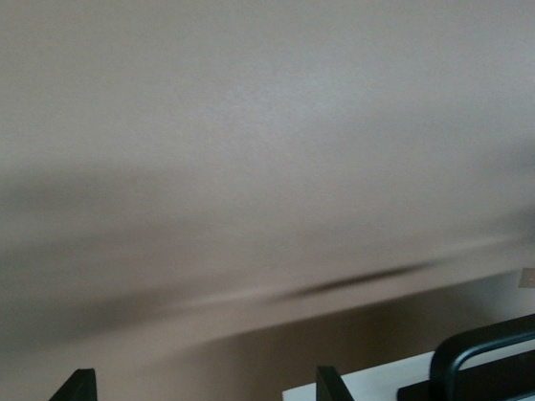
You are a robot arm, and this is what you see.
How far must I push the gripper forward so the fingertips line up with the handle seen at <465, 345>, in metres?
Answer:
0.028
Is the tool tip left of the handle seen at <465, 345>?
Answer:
Yes
